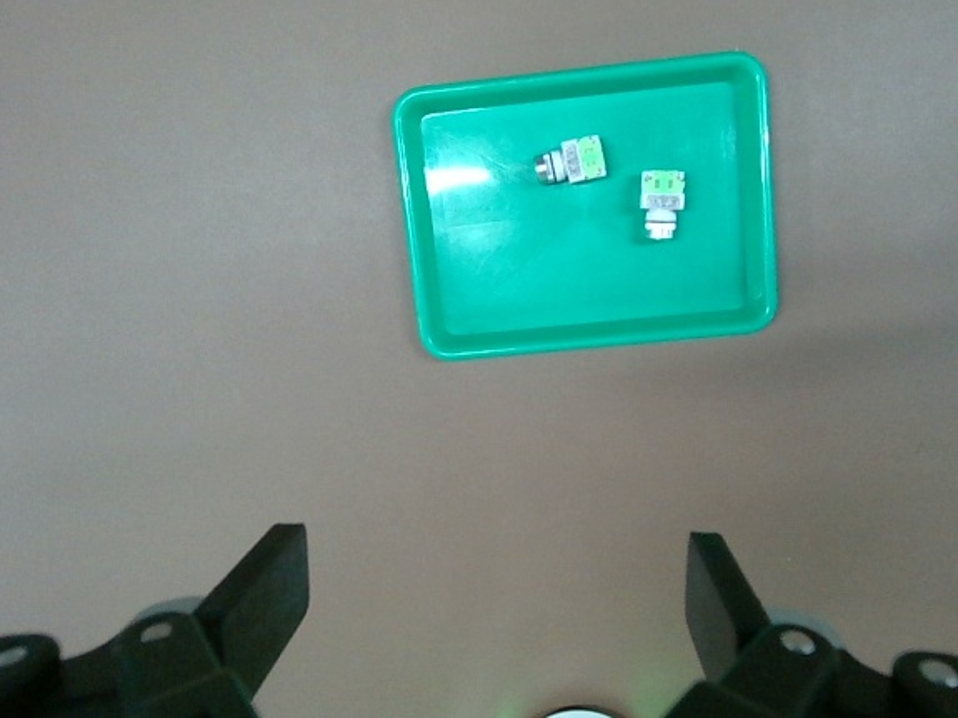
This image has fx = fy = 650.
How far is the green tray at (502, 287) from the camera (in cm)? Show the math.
Real size ≈ 33.6 cm
Edge pixels: (406, 227), (771, 189)
Apparent size = √((771 - 406)² + (227 - 189)²) = 367 px
Depth = focal length × real size / apparent size = 650 × 33.6 / 367 = 59.5 cm
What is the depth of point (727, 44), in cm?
58.5
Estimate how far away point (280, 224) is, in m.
0.62
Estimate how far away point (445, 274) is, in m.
0.63
